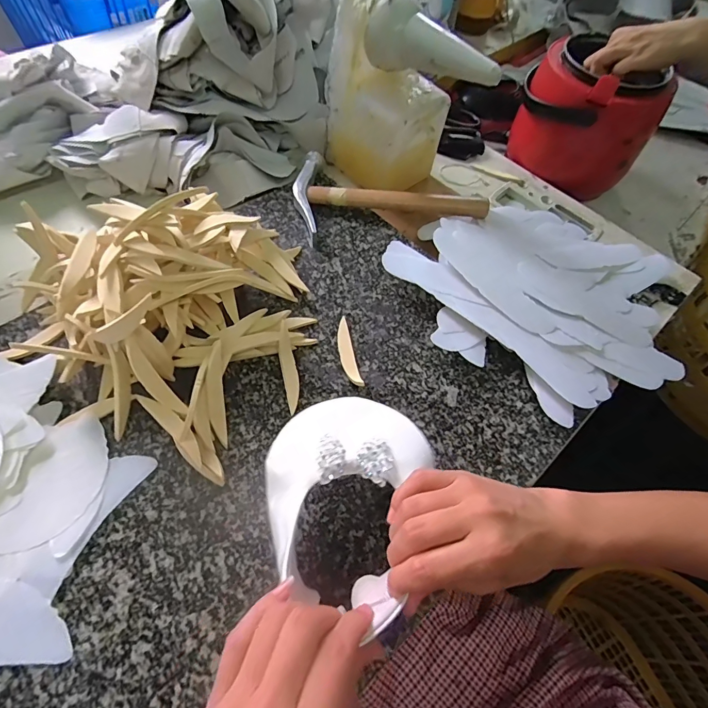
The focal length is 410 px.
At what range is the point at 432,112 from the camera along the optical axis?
0.479 meters

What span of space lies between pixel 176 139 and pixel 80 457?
0.397 m

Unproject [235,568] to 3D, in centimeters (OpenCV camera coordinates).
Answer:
(-8.9, 16.3, 30.8)

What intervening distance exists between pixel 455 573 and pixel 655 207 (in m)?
0.677

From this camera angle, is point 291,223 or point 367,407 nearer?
point 367,407

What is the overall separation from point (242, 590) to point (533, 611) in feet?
1.100

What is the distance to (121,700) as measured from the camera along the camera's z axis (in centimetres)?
26.5

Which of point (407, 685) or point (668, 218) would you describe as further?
point (668, 218)

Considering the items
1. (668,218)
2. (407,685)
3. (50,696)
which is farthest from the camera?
(668,218)

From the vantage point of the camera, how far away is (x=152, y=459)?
1.132 ft

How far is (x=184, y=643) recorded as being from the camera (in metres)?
0.282

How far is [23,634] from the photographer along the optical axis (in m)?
0.277

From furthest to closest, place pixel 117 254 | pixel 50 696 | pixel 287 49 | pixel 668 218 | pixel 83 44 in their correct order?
1. pixel 83 44
2. pixel 668 218
3. pixel 287 49
4. pixel 117 254
5. pixel 50 696

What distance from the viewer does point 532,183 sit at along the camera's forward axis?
59.6cm

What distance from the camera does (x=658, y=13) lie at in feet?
2.469

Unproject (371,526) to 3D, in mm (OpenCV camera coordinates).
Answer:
(14, 141, 328)

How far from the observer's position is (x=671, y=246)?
0.606m

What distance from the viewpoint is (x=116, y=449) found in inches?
13.61

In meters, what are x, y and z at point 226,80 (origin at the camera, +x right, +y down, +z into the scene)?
(-0.160, -0.345, 0.518)

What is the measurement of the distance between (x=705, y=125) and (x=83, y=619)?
1.160 metres

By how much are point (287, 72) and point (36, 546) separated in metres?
0.617

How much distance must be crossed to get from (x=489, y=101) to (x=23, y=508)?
2.733ft

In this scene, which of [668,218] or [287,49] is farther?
[668,218]
